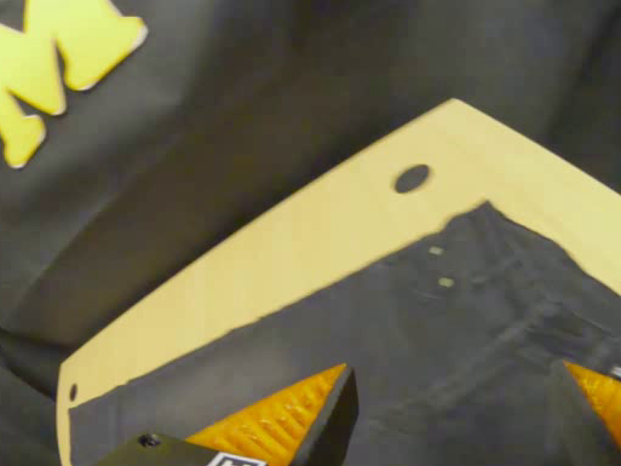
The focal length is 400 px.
camera to pixel [603, 125] distance pls
Answer in a sentence.

The distance from the camera to pixel [603, 125] is 62.1 centimetres.

camera to pixel [369, 199] distance pls
Answer in a sentence.

The distance from the camera to pixel [369, 199] is 49.3 centimetres.

camera to pixel [472, 17] distance pls
Answer in a sentence.

The distance from the camera to pixel [472, 17] is 44.8 centimetres.

camera to pixel [349, 356] distance pls
Answer in a sentence.

The distance from the camera to pixel [349, 356] is 32.4 centimetres.

camera to pixel [149, 331] distance pls
Answer in a sentence.

The distance from the camera to pixel [149, 331] is 62.2 centimetres.

